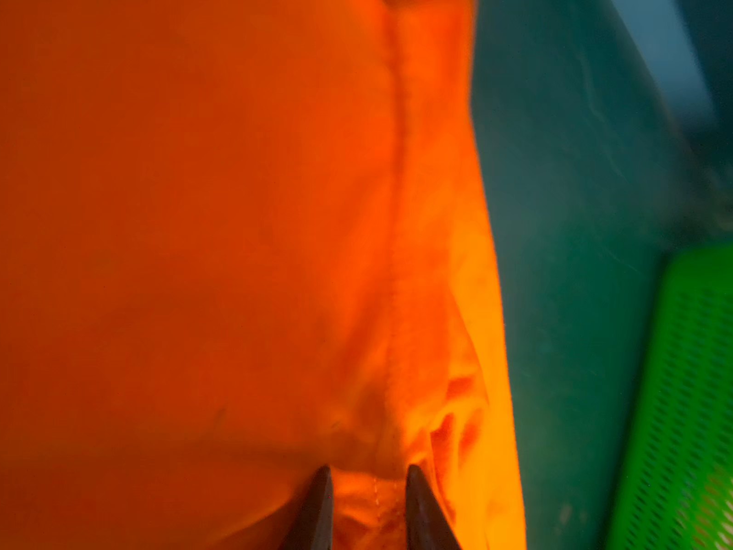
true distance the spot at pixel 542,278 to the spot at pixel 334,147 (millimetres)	118
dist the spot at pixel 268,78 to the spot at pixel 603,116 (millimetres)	170
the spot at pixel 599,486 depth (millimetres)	229
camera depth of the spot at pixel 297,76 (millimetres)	78
